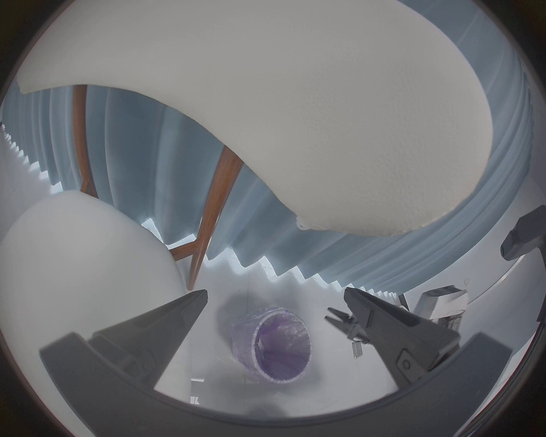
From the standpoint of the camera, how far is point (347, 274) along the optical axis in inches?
35.22

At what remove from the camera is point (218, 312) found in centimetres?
53.0

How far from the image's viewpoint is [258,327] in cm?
36.0

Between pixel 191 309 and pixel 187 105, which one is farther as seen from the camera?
pixel 187 105

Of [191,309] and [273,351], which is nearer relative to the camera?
[191,309]

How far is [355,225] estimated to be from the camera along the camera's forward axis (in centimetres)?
6.1

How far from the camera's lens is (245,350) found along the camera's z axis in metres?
0.318

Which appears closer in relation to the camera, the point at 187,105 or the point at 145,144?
the point at 187,105

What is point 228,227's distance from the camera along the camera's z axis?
0.496 metres

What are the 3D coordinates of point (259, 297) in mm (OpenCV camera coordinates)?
(-63, 394, 676)

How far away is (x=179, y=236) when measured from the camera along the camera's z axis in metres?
0.569

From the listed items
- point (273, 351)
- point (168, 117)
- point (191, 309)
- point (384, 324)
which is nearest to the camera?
point (384, 324)

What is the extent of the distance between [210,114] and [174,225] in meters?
0.529

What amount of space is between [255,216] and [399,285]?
172.6 centimetres

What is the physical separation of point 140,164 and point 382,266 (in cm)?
134.1

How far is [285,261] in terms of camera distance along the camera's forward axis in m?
0.730

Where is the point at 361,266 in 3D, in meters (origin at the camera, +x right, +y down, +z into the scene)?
(0.563, 0.305, 0.815)

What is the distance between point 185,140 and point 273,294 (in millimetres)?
769

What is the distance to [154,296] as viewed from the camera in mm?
155

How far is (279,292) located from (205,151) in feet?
2.451

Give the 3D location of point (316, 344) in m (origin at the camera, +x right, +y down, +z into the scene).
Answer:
(0.238, 0.687, 0.629)

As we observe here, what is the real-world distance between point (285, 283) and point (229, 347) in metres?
0.457

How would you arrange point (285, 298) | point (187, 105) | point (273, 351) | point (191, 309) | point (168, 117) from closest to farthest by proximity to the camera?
point (191, 309) < point (187, 105) < point (168, 117) < point (273, 351) < point (285, 298)
